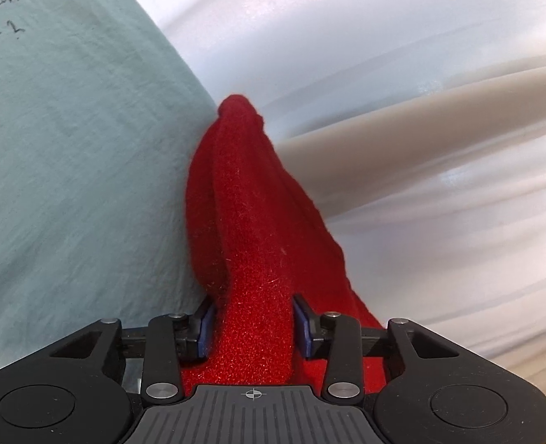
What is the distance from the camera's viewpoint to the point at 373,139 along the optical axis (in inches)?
12.98

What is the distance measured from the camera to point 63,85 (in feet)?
0.463

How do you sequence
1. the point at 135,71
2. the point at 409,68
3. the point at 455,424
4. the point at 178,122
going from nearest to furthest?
the point at 455,424
the point at 135,71
the point at 178,122
the point at 409,68

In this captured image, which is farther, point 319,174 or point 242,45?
point 319,174

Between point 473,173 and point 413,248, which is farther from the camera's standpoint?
point 413,248

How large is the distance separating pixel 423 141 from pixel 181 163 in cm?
27.1

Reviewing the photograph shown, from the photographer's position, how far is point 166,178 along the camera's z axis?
0.672ft

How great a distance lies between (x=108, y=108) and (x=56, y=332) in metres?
0.143

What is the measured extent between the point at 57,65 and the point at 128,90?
6.2 cm

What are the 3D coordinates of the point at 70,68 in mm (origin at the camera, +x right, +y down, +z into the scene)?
(-129, -102, 148)

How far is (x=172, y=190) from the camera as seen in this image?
0.206 m

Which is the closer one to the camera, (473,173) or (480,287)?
(473,173)

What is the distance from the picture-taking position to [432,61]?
0.263 metres

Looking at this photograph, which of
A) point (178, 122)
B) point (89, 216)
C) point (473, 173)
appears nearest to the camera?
point (89, 216)

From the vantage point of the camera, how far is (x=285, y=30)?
26.7 cm

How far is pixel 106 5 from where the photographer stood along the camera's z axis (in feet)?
0.622

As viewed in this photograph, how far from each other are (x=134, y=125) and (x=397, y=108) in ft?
0.871

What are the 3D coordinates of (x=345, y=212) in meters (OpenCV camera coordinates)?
(0.103, -0.013, 0.431)

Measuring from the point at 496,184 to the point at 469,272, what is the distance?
19.4 cm

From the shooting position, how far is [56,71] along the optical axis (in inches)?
5.42

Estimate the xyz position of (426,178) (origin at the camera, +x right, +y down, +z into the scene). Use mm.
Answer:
(206, -59, 371)

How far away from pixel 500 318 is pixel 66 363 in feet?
2.589

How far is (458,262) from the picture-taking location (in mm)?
468
